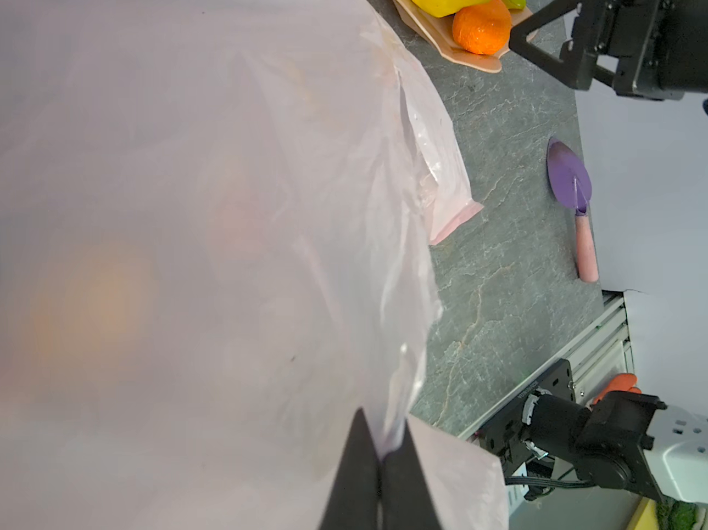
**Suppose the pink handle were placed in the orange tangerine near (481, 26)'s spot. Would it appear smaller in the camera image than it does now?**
no

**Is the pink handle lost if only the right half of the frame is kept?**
no

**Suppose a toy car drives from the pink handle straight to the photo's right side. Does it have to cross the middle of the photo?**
no

